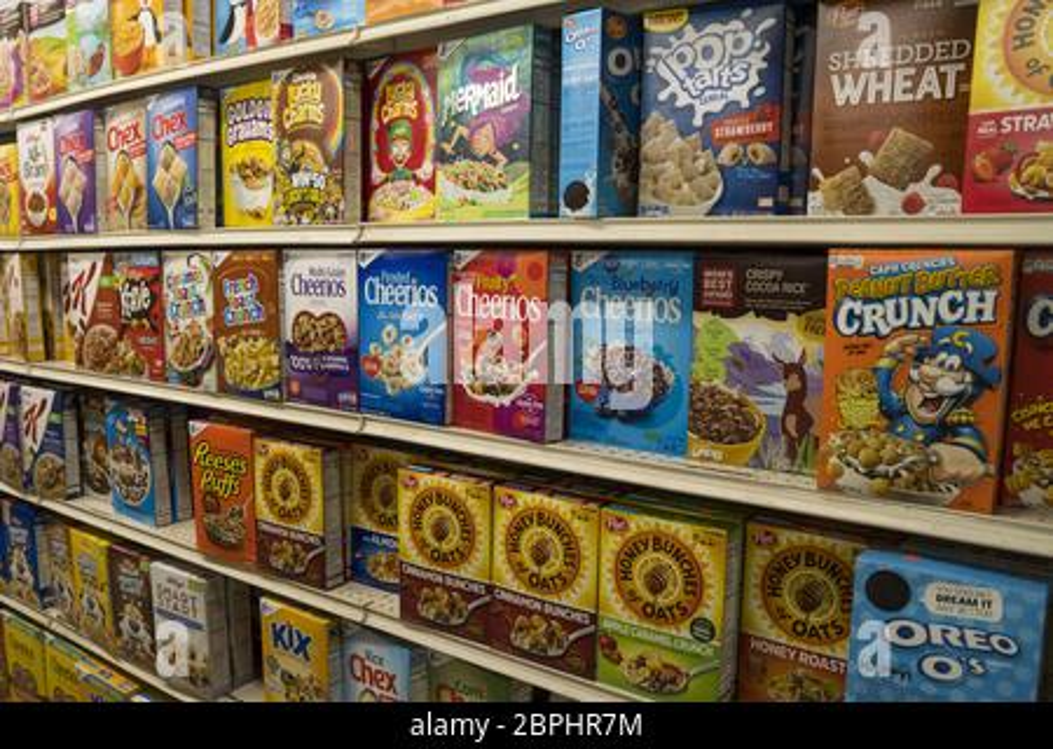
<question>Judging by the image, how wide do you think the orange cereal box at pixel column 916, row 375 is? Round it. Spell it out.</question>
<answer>Twenty-one centimetres.</answer>
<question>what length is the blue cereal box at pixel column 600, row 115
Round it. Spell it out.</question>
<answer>Twenty-eight centimetres.</answer>
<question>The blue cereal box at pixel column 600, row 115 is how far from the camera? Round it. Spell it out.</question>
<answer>One hundred fifty-six centimetres.</answer>
